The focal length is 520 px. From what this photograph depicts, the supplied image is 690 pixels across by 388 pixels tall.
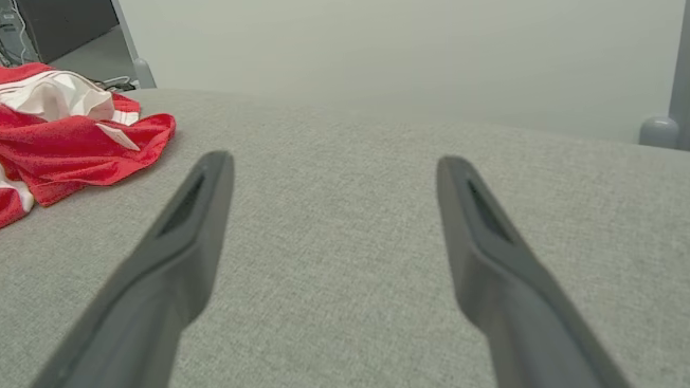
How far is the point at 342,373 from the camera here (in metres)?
0.228

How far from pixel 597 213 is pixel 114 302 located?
10.87 inches

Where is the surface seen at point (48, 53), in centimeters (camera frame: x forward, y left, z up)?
(194.1, 114.8, 54.3)

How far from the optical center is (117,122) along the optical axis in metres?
0.477

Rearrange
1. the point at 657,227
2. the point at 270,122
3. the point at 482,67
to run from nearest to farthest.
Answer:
the point at 657,227 < the point at 270,122 < the point at 482,67

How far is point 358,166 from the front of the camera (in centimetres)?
36.6

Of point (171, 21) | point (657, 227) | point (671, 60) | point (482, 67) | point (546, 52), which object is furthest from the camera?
point (171, 21)

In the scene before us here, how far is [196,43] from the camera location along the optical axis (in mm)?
960

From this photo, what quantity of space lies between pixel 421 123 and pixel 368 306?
213 millimetres

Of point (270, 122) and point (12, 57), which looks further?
point (12, 57)

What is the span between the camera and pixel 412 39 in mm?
697

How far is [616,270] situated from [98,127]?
367 mm

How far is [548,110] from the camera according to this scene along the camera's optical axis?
25.56 inches

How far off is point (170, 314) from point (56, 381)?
17 mm

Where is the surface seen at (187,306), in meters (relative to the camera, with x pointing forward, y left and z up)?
(0.083, 0.025, -0.017)

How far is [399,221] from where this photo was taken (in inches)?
11.99

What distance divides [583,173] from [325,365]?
20.5 cm

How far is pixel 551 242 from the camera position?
273 mm

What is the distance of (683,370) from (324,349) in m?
0.143

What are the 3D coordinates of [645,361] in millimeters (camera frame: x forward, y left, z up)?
(209, -118, -65)

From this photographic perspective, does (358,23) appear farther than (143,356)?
Yes

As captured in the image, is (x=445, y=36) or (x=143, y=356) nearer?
(x=143, y=356)

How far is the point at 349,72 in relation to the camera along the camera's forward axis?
794mm
